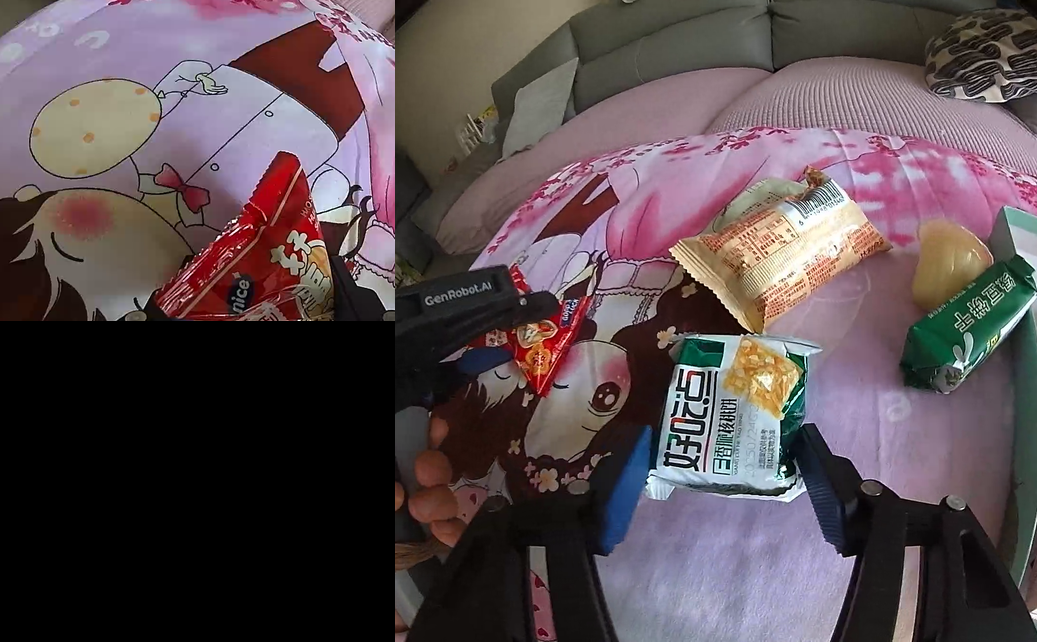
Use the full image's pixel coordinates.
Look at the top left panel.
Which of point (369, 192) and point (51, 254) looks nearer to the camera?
point (51, 254)

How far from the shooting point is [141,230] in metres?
0.122

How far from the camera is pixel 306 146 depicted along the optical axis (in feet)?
0.491

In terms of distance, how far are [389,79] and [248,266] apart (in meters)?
0.216

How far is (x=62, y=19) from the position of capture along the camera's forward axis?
0.594 ft

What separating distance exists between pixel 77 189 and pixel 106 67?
2.95 inches

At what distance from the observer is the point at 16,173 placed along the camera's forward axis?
5.01 inches

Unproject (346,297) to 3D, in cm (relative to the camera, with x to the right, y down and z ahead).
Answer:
(4.6, 4.4, 7.7)

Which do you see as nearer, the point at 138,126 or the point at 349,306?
the point at 349,306

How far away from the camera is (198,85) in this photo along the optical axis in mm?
159

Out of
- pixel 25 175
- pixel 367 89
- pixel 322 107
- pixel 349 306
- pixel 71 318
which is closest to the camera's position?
pixel 349 306

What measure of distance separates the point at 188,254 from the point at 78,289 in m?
0.052

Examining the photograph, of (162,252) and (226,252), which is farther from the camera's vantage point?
(162,252)

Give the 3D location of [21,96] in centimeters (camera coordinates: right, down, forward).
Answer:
(-10.6, -3.9, 14.9)

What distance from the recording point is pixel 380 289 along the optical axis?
0.121 meters

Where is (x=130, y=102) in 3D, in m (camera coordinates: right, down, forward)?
(-0.036, -0.030, 0.149)

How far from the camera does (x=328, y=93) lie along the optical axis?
0.570 ft

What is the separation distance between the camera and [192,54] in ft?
0.563

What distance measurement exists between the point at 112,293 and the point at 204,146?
0.079m

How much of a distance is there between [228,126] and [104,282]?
3.72 inches

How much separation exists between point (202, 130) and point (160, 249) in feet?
0.200

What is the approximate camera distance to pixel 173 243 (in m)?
0.121

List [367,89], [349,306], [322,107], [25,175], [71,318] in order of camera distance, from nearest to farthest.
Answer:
[349,306], [71,318], [25,175], [322,107], [367,89]
